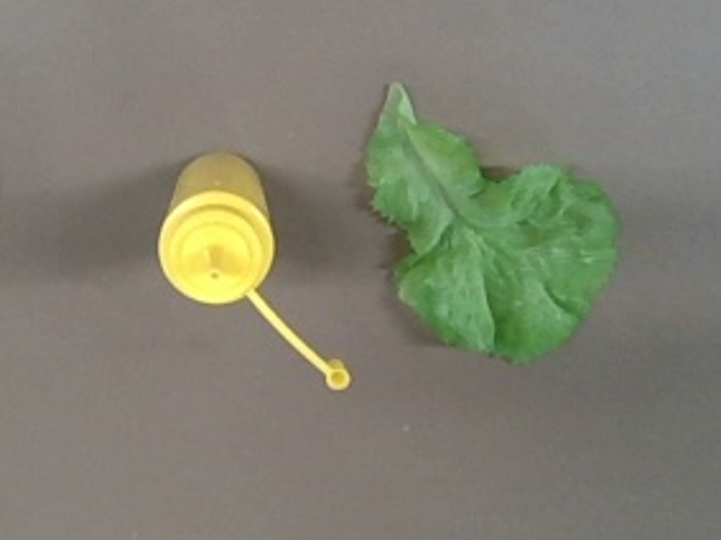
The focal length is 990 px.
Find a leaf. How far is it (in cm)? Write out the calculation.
Location: (505, 271)
Opposite edges: (374, 189), (592, 299)
Apparent size = √((592 - 374)² + (299 - 189)²) = 244 px
Physical size ≈ 14.0 cm
Distance from the camera = focal length × physical size / apparent size = 990 × 14.0 / 244 = 56.8 cm
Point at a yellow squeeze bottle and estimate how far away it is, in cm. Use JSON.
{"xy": [215, 245], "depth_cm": 39.5}
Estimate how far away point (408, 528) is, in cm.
59.0
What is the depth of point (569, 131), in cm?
53.6
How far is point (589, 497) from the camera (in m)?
0.585
